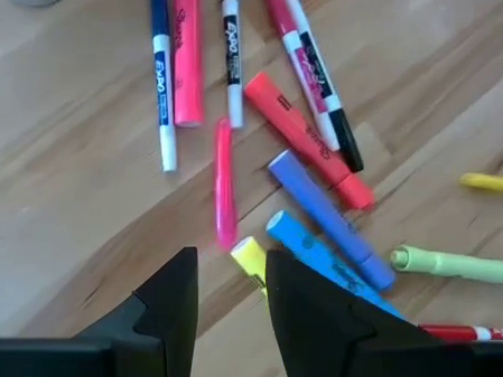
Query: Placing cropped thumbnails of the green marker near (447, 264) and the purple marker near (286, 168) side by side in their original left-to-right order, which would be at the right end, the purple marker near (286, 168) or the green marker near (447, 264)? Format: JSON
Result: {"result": "the green marker"}
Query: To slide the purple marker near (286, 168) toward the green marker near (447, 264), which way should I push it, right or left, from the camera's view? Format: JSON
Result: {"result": "right"}
